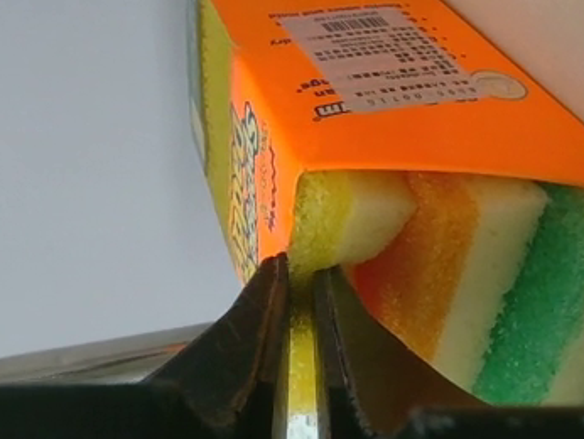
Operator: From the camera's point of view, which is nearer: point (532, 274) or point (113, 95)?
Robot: point (532, 274)
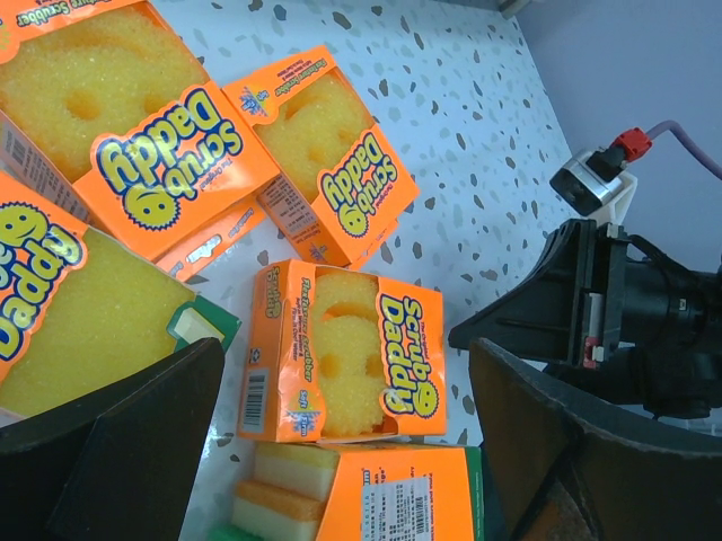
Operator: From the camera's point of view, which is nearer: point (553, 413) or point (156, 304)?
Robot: point (553, 413)
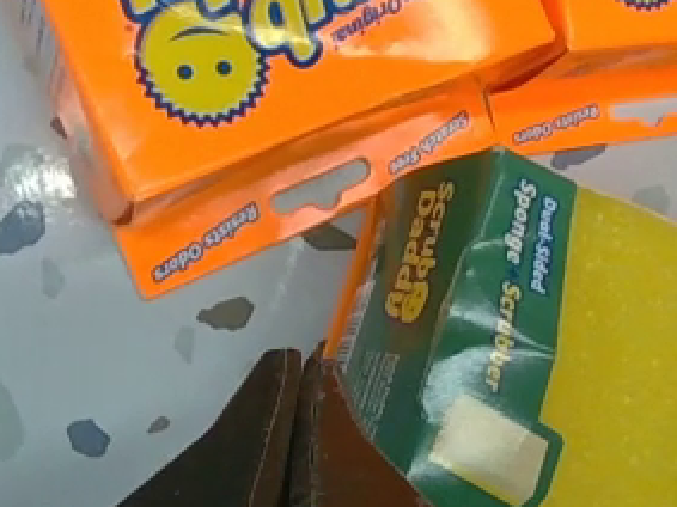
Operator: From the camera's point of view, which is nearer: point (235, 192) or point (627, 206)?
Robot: point (627, 206)
